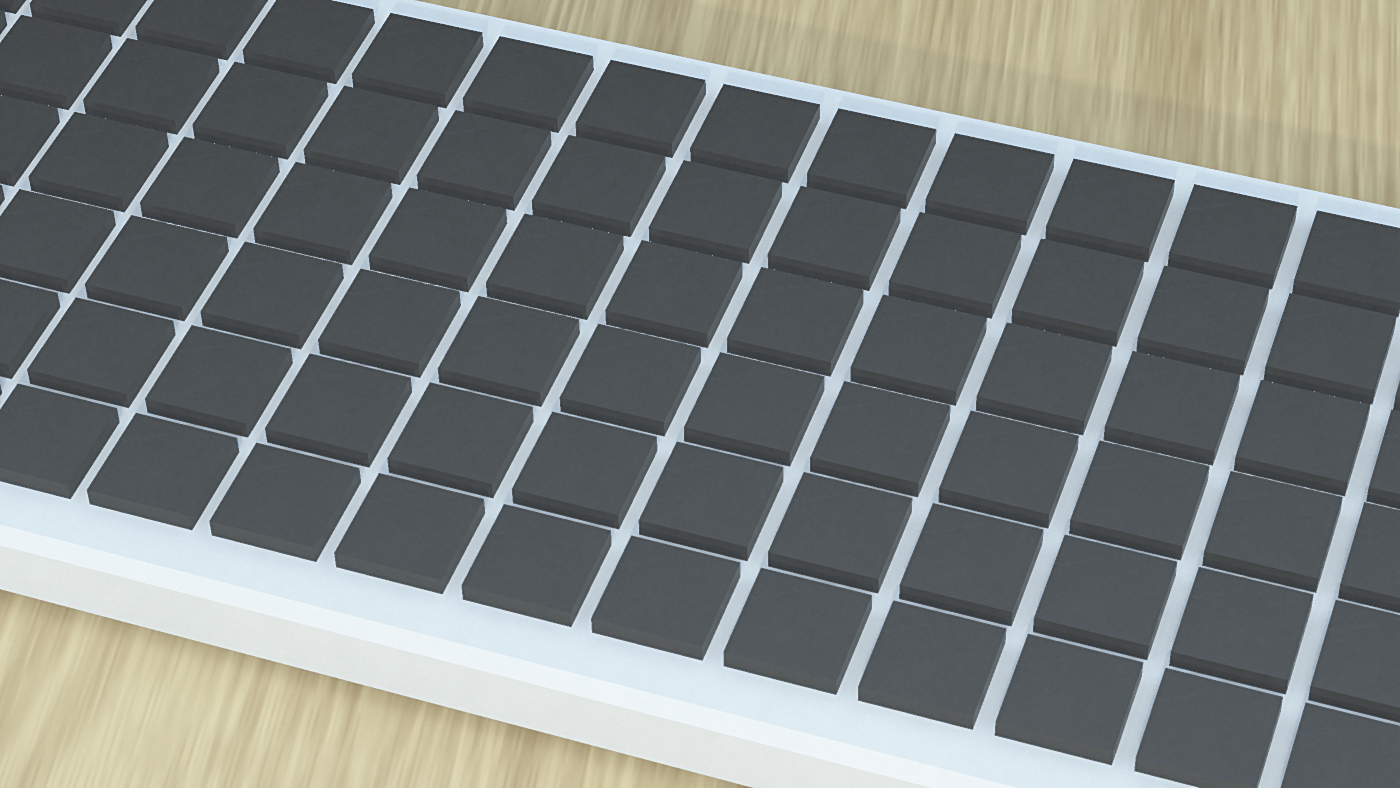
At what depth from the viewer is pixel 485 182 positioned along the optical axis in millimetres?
540

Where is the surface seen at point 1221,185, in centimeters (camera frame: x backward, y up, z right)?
(-54.1, 3.2, 8.0)

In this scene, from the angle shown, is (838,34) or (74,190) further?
(838,34)

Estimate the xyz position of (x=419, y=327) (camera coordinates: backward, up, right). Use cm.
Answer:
(-51.8, 1.0, -4.1)

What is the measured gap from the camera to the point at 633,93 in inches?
21.83

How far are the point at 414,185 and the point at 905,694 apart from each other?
12.7 centimetres

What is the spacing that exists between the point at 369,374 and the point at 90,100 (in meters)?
0.08

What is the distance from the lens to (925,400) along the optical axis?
506mm

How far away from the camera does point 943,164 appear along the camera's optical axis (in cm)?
54.1

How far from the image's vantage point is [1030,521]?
492 mm

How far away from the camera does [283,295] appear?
1.718 feet

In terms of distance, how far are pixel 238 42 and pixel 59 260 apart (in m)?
0.06

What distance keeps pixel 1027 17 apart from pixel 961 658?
157 millimetres

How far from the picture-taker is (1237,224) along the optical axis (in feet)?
1.74

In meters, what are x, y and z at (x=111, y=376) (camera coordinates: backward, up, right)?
(-0.512, 0.003, -0.086)

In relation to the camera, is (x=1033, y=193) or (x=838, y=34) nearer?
(x=1033, y=193)

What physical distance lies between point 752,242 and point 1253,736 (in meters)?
0.12

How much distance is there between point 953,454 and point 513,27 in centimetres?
12.0

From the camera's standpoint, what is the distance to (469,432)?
503 mm

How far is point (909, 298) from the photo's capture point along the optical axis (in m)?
0.53

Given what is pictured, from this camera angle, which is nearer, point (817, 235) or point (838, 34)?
point (817, 235)
